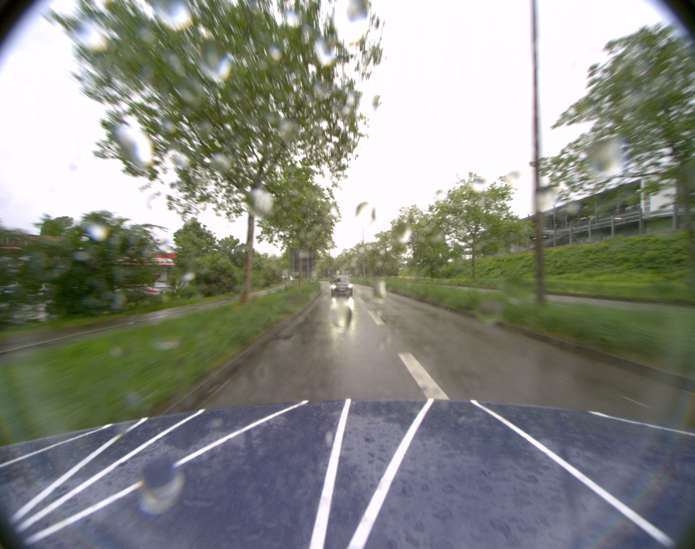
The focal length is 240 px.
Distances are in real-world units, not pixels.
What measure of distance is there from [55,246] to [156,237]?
5665 millimetres

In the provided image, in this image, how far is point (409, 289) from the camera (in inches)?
605

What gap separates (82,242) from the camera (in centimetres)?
1053

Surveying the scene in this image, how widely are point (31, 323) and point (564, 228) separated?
9344cm

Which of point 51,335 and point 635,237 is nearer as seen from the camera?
point 51,335

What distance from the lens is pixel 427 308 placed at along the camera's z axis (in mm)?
10689

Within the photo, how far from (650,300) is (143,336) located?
17.9 m

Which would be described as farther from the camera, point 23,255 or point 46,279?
point 46,279

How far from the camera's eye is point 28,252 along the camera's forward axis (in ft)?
28.6

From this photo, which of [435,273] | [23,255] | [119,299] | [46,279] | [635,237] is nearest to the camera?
[23,255]

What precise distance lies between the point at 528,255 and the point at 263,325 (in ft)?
178

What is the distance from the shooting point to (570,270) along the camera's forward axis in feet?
105

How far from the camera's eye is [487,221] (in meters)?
23.2

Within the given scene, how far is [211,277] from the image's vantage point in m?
22.6

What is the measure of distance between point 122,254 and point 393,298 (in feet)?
47.4

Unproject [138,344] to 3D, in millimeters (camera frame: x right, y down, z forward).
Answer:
(-5128, 1631, 5940)

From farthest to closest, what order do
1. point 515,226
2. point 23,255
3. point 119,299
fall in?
1. point 515,226
2. point 119,299
3. point 23,255

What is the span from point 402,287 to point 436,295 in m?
5.91

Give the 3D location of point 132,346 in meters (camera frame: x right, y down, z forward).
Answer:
(-4.90, 1.56, 5.54)

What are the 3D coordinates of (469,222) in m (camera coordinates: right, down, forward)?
(12.81, -5.80, 25.89)

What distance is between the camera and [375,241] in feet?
191

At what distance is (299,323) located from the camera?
8829mm

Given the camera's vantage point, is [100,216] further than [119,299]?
No
